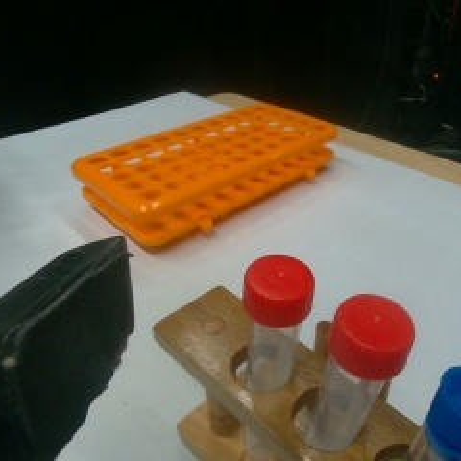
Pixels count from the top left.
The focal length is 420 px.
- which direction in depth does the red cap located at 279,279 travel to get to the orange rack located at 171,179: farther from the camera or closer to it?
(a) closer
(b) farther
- (b) farther
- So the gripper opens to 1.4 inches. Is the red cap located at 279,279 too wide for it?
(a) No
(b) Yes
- (a) No
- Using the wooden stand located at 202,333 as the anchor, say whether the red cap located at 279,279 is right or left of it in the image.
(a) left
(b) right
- (b) right
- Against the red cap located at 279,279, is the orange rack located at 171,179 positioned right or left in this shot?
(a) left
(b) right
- (a) left
